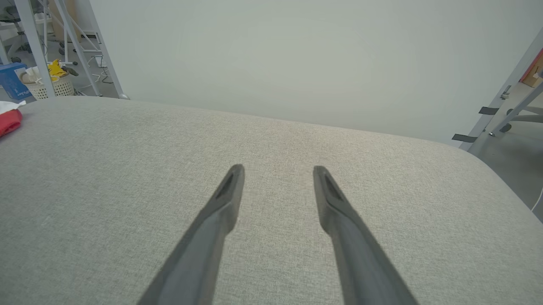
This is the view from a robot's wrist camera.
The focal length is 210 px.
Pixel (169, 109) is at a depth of 46.6 cm.
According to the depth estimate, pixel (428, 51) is 49.4 cm from the camera.
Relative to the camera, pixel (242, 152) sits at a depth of 34.0 cm.
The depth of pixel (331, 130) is 44.1 cm.
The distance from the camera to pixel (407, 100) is 57.4 cm.
